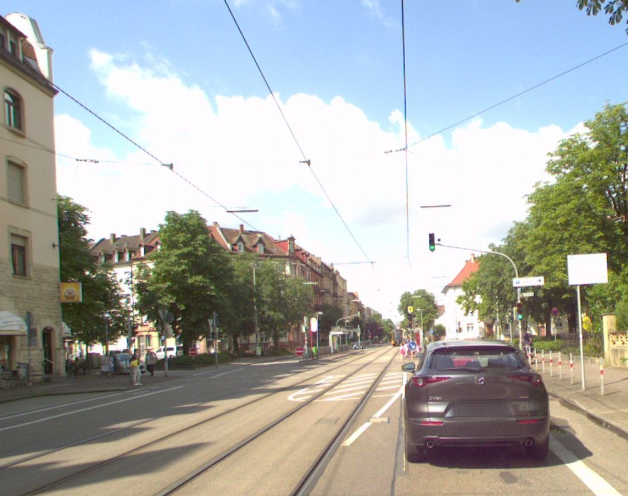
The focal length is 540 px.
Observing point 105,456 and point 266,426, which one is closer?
point 105,456

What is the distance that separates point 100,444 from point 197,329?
4112 cm

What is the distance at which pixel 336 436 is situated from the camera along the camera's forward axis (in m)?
8.48

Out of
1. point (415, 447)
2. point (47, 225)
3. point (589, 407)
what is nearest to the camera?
point (415, 447)

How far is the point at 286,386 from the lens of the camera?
19.5m

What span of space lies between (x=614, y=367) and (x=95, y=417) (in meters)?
16.5

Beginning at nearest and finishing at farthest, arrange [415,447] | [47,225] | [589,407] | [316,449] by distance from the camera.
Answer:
1. [415,447]
2. [316,449]
3. [589,407]
4. [47,225]

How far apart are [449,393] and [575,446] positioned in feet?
8.34

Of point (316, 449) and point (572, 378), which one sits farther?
point (572, 378)

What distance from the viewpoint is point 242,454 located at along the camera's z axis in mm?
7588

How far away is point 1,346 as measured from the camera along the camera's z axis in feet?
108

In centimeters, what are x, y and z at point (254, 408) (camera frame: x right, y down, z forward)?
(-132, 379, 1313)

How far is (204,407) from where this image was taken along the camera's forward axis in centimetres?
1443

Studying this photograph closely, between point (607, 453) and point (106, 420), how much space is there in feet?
37.2

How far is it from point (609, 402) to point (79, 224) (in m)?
46.7

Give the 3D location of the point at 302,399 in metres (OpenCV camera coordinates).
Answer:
(-0.23, 3.99, 14.42)

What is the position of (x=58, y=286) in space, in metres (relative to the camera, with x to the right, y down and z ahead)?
(-12.82, 2.26, 32.20)

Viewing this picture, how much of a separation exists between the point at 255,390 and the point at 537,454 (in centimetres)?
1426

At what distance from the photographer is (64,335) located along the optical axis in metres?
32.8

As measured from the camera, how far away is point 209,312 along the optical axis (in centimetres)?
5019

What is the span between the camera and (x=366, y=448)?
7.39 meters

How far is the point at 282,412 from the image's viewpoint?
471 inches

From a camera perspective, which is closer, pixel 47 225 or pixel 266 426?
pixel 266 426
